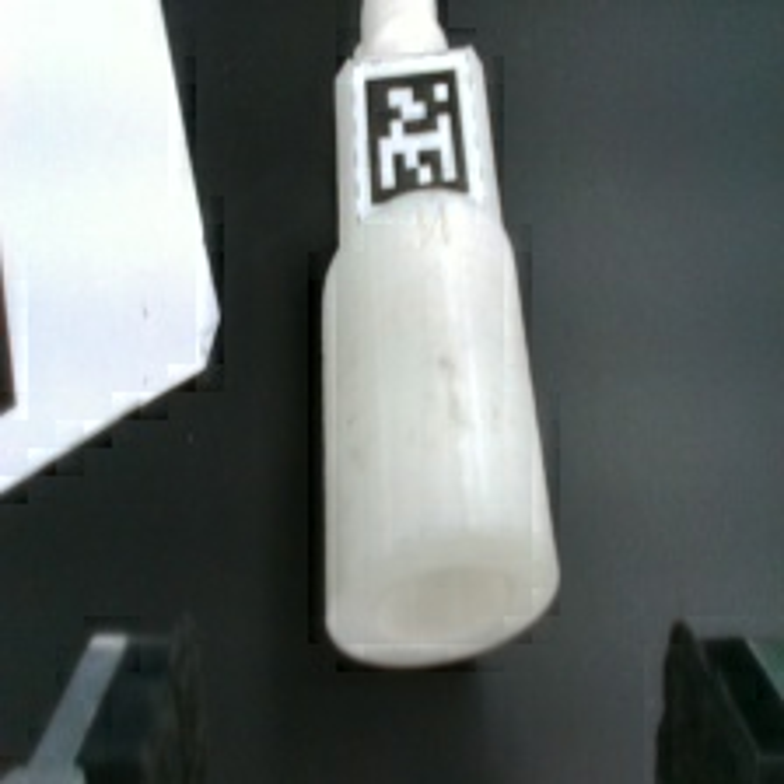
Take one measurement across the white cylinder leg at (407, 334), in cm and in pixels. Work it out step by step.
Actual span: about 3.7 cm
Edges: (323, 334), (523, 334)
Span in pixels = 523 - 323 = 200 px
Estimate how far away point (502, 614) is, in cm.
9.9
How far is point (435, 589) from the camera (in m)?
0.093
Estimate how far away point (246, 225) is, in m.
0.144
